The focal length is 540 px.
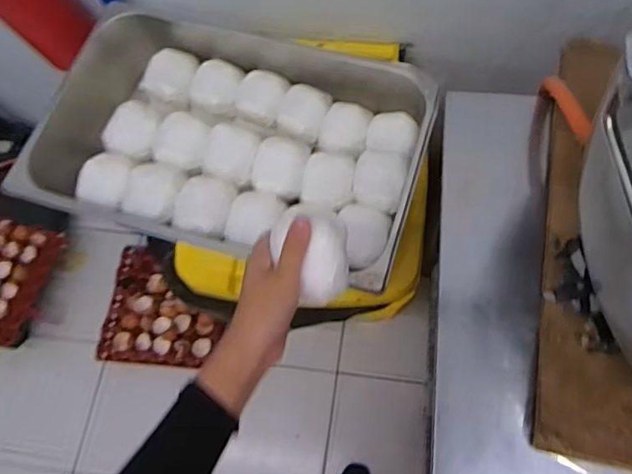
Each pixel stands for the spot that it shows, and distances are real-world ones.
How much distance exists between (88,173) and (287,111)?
0.949ft

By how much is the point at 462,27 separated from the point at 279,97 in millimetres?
374

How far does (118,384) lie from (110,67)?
994mm

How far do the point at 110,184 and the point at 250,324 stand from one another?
0.420 metres

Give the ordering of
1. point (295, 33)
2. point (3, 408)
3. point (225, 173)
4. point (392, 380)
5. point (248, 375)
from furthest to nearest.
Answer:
point (3, 408)
point (392, 380)
point (295, 33)
point (225, 173)
point (248, 375)

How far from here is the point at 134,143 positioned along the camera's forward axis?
845mm

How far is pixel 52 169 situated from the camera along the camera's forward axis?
0.829m

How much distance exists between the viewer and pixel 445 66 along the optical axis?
39.04 inches

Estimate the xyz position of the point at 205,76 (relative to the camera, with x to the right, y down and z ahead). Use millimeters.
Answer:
(-172, -255, 854)

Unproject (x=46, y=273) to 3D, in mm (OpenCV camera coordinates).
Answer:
(-691, 85, 1510)

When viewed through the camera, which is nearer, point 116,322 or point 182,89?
point 182,89

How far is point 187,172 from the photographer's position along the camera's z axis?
769mm

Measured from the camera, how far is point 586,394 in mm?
515

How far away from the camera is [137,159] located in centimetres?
80.0

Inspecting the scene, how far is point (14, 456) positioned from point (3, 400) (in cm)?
14.6

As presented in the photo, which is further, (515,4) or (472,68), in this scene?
(472,68)

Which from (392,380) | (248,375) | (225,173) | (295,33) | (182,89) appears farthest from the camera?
(392,380)

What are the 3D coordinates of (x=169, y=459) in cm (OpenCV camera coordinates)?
(-10.8, 16.7, 44.7)

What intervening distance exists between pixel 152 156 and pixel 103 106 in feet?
0.496

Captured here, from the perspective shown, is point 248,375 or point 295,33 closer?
point 248,375

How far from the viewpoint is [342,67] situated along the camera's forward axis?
82.6cm

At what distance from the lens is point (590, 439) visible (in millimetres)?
483

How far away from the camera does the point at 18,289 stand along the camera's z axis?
1475 millimetres
